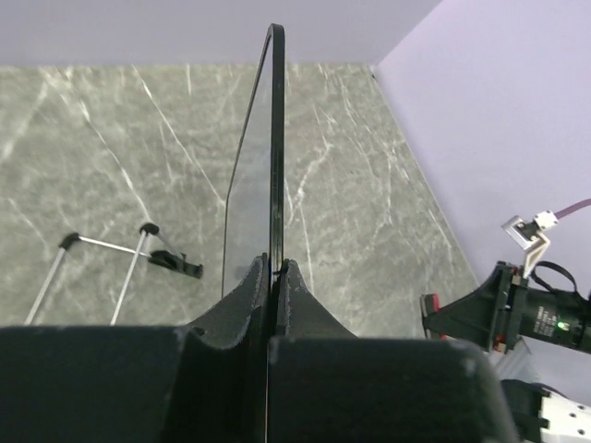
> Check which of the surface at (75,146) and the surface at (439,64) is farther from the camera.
The surface at (439,64).
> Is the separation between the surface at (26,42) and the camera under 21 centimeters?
No.
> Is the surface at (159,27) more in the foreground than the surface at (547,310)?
No.
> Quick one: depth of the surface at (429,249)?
Approx. 78.3 centimeters.
